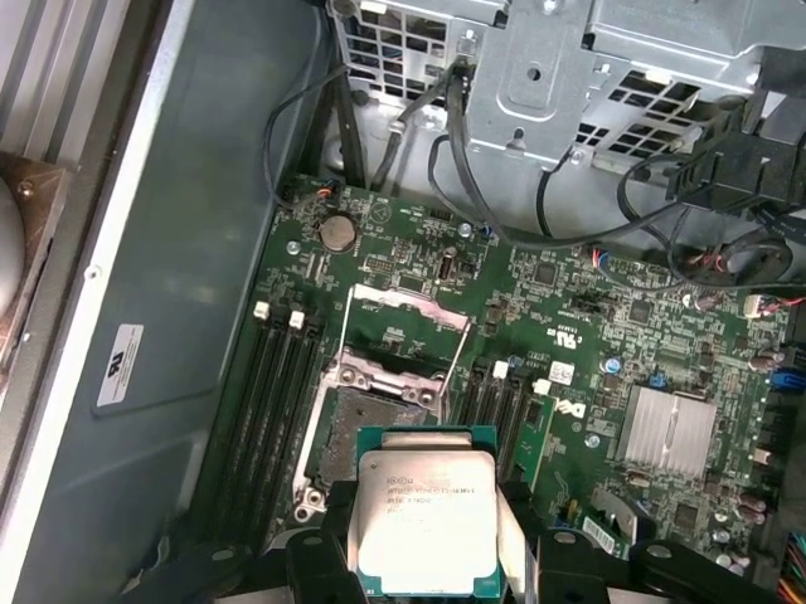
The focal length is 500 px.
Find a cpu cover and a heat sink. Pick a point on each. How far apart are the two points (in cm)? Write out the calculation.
Cpu cover: pixel (391, 380), depth ≈ 27.9 cm
Heat sink: pixel (674, 434), depth ≈ 27.3 cm
Offset in the image plane ≈ 15.9 cm
Depth offset = 27.9 - 27.3 = 0.6 cm
Total distance = √(offset in the image plane² + depth offset²) = √(15.9² + 0.6²) = 15.9 cm
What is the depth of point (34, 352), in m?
0.14
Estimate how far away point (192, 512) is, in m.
0.28
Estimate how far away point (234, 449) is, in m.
0.28
